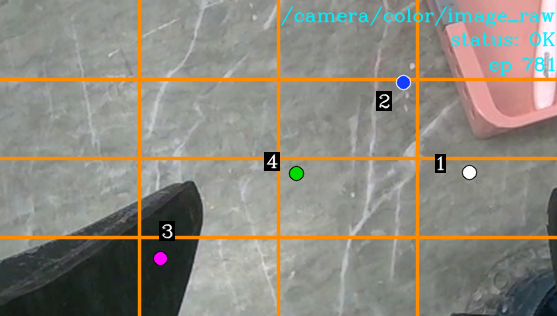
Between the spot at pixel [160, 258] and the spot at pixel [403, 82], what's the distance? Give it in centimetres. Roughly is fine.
30 centimeters

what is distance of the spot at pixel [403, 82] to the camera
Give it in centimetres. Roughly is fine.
41 centimeters

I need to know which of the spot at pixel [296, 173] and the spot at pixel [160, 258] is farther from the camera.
the spot at pixel [296, 173]

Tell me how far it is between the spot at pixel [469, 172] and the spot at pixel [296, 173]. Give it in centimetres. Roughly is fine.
11 centimeters

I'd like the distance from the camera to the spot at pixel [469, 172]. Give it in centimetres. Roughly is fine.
39 centimeters

